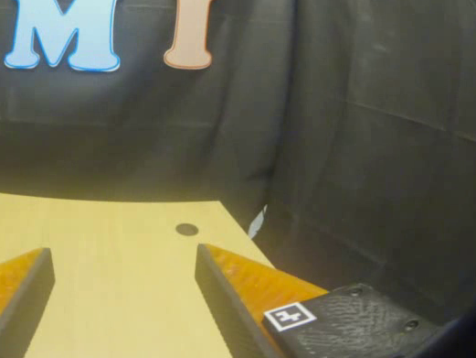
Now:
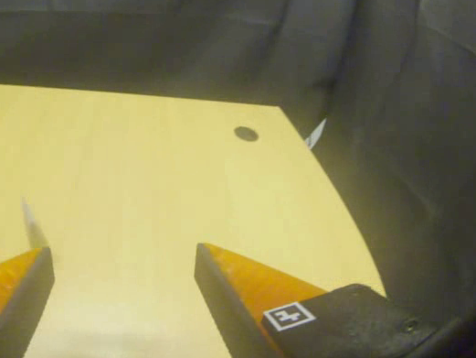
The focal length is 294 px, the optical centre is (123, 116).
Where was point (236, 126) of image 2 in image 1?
[178, 223]
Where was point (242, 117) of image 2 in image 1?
[184, 214]
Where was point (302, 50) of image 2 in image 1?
[240, 146]
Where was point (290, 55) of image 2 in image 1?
[228, 152]
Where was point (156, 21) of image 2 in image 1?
[101, 130]
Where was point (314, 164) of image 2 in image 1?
[255, 251]
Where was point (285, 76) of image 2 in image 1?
[225, 171]
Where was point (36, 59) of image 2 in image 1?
out of view
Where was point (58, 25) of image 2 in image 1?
[11, 132]
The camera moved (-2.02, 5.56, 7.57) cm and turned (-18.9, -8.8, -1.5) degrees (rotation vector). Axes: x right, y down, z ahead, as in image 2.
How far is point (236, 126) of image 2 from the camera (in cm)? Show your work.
Match in image 1: (178, 223)
Lens distortion: too large to triangulate
Depth: about 58.1 cm
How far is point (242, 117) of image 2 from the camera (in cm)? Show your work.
Match in image 1: (184, 214)
Lens distortion: too large to triangulate
Depth: about 61.7 cm
